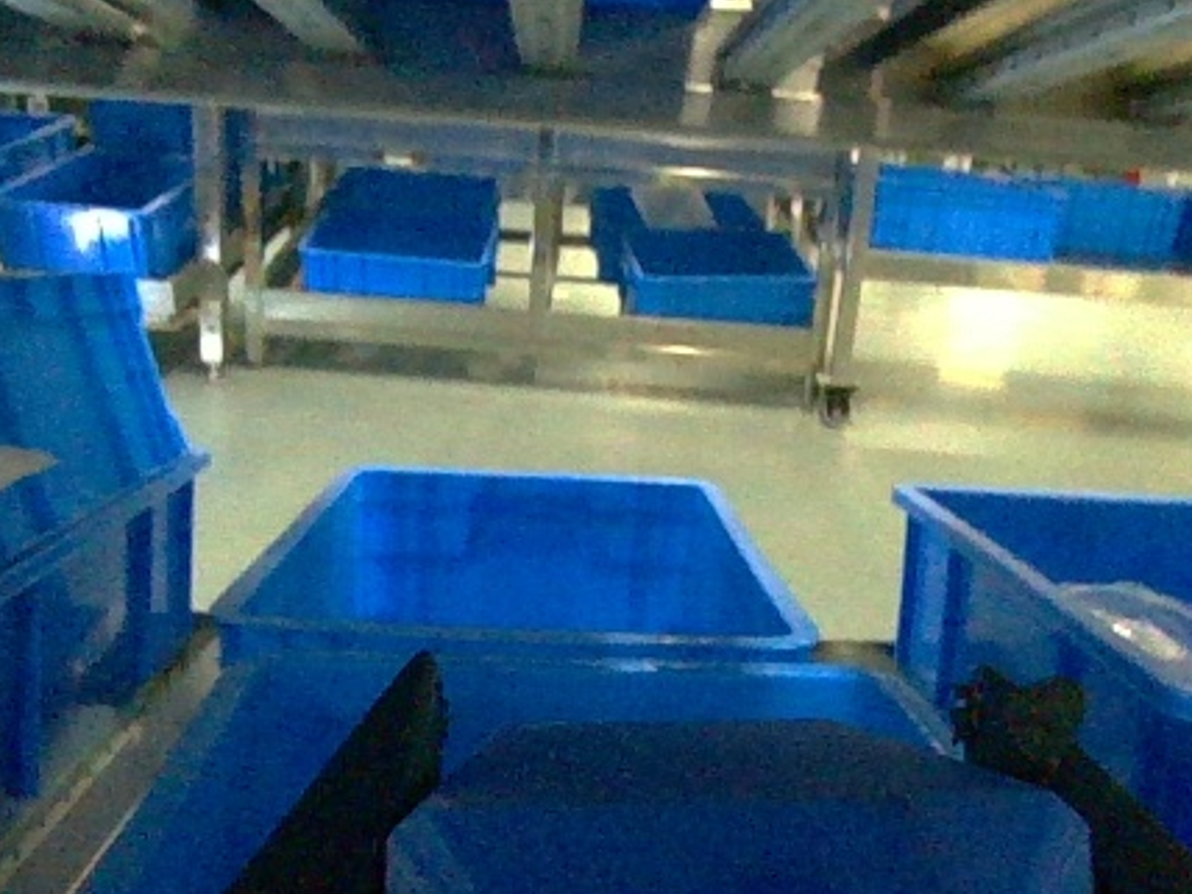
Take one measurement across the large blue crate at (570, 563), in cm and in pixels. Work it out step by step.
True size ≈ 32.2 cm
Opposite edges: (254, 563), (767, 563)
Size in pixels = 767 - 254 = 513 px
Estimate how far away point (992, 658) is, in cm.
80.7
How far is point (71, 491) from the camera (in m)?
0.72
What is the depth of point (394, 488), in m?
0.97
